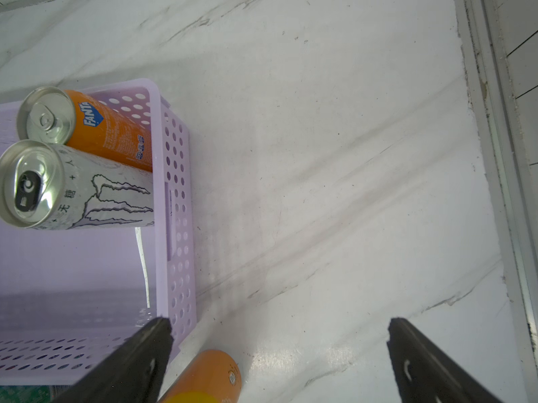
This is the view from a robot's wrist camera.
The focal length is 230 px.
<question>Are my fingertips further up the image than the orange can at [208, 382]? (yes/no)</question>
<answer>Yes.</answer>
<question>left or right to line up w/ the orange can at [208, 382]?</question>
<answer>Left!</answer>
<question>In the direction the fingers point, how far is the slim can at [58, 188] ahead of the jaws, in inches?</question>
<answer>2.7 inches ahead.</answer>
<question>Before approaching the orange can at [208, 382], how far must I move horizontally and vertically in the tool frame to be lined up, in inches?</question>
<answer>Shift 2.6 inches to the left and 5.7 inches down.</answer>
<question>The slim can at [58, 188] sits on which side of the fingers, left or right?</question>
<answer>That's left.</answer>
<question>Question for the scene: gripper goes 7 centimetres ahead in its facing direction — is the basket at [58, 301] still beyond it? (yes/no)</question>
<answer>Yes.</answer>
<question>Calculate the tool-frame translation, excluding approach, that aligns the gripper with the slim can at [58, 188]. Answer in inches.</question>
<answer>The in-plane displacement from the gripper axis to the slim can at [58, 188] amounts to 5.6 inches to the left and 1.2 inches up.</answer>
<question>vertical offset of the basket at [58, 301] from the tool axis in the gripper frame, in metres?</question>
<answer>The TCP, moving up or down in the gripper's frame to center on the basket at [58, 301], needs to go 0.154 metres down.</answer>
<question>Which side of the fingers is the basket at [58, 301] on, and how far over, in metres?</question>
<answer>That's 0.293 metres to the left.</answer>
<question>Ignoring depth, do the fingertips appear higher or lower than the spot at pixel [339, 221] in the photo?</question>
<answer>In the photo, the fingertips appear lower than the spot at pixel [339, 221].</answer>
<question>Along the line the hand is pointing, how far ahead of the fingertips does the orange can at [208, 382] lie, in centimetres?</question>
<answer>Approx. 5.3 centimetres.</answer>
